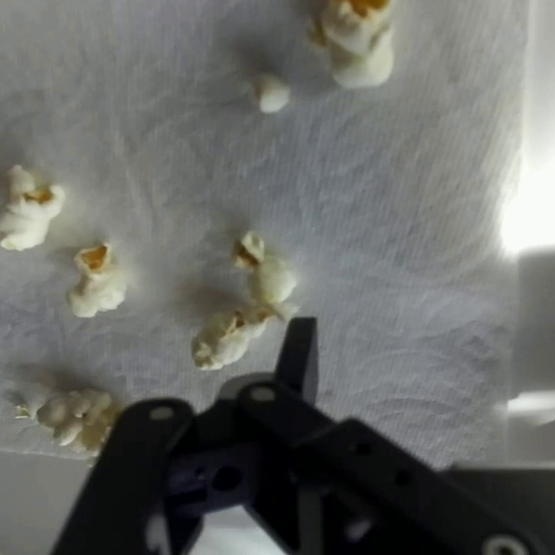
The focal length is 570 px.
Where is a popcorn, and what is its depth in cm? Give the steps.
Location: (36, 203)
Edge pixels: (5, 248), (38, 185)
Span in pixels = √((38 - 5)² + (248 - 185)²) = 71 px
Real span ≈ 2.2 cm
Depth = focal length × real span / span in pixels = 570 × 2.2 / 71 = 17.7 cm
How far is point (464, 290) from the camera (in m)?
0.161
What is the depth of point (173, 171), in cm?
16.1
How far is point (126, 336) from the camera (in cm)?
20.1
